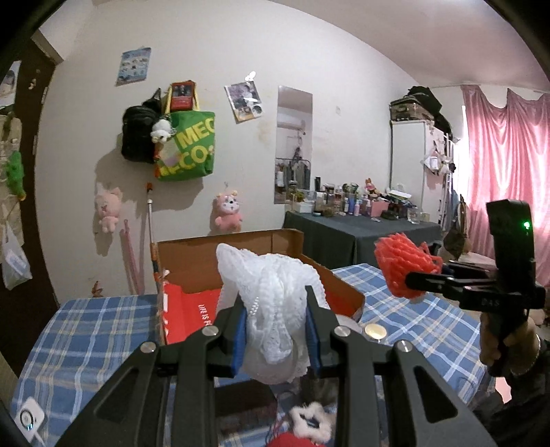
Tell me: the surface at column 300, row 352 or the surface at column 426, row 211, which is nearer the camera?
The surface at column 300, row 352
The surface at column 305, row 135 — depth? Give it in feet. No need to be exact.
~5 feet
How far back from the lens is the surface at column 135, row 277? Give it in feet. No need to be exact.
~4 feet
Need the closer of the surface at column 264, row 166 and the surface at column 108, row 182 to the camera.
The surface at column 108, row 182
Kindly provide the distance between the surface at column 300, row 352 and the surface at column 426, row 211. Give it in feet. No need to be exact.
~7 feet
Are the camera and the surface at column 411, row 84 separated by more than 2 feet?
Yes
